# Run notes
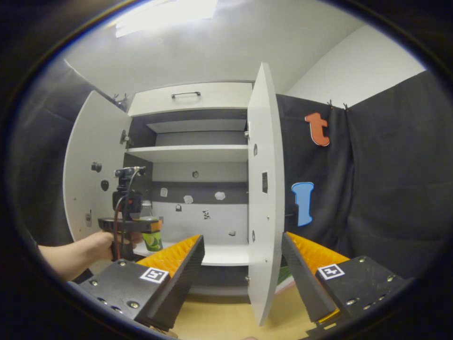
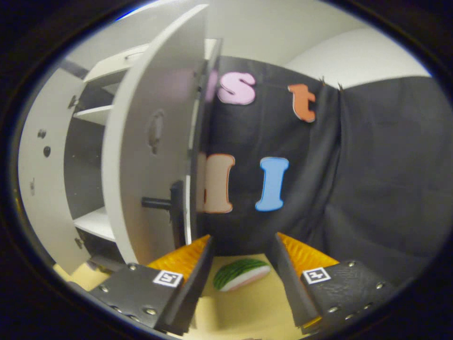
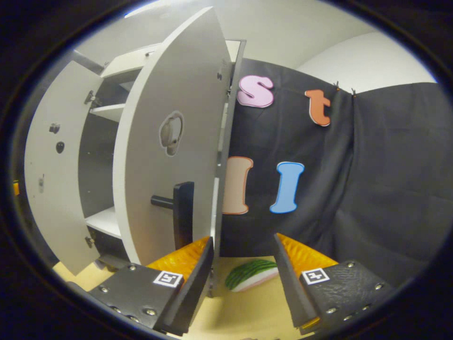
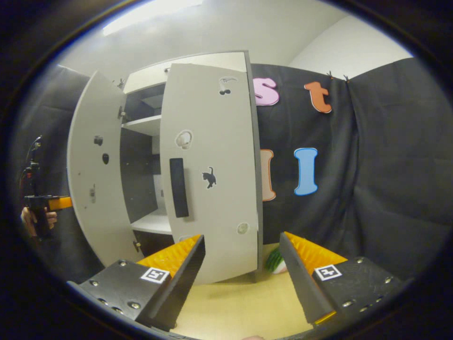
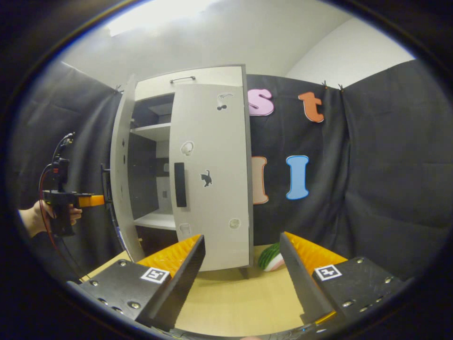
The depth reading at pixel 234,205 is 479 millimeters.
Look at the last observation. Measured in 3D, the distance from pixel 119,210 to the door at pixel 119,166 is 171 millimeters.
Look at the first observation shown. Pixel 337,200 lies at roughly 774 millimeters from the camera.
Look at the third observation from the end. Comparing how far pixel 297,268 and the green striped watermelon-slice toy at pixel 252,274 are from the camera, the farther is the green striped watermelon-slice toy at pixel 252,274.
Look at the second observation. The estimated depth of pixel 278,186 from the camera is 727 millimeters.
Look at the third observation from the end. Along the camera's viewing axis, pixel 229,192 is 690 millimeters out.
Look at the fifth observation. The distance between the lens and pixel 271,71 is 2236 millimeters.
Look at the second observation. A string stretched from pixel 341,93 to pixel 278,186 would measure 933 millimeters.
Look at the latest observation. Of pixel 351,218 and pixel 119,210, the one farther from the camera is pixel 351,218.
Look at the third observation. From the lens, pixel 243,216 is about 708 millimeters away.
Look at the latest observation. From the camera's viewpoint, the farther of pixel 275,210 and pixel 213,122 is pixel 275,210.
